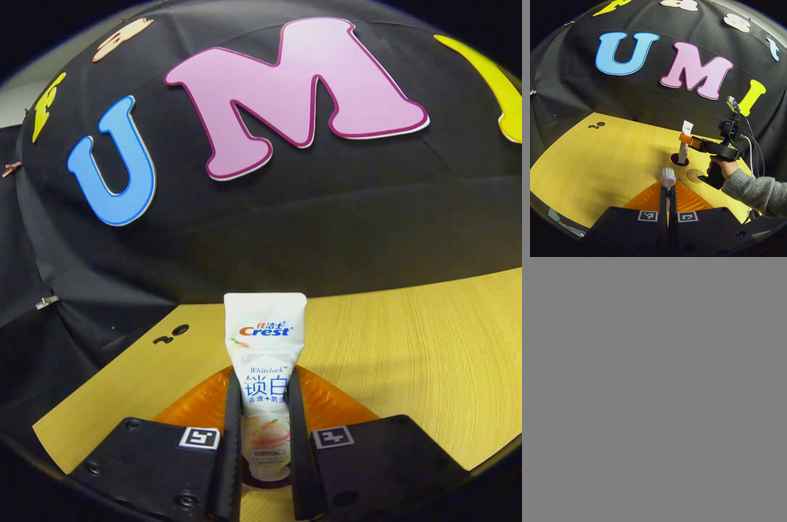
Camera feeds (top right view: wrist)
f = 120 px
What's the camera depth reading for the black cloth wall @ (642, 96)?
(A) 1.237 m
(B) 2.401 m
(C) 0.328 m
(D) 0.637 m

(D) 0.637 m

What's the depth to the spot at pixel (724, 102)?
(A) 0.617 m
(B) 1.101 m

(A) 0.617 m

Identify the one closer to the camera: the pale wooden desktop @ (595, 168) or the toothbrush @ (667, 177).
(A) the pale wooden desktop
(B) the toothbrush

(B) the toothbrush

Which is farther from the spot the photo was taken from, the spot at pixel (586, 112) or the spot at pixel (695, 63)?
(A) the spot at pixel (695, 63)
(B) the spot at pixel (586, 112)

(B) the spot at pixel (586, 112)

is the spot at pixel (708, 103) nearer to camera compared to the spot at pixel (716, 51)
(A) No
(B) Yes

(A) No

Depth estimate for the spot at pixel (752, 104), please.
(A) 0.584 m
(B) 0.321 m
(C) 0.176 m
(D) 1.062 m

(A) 0.584 m

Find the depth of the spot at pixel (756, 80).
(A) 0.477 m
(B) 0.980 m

(A) 0.477 m

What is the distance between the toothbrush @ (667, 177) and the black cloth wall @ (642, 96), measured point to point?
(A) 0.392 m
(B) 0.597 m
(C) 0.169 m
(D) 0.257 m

(B) 0.597 m

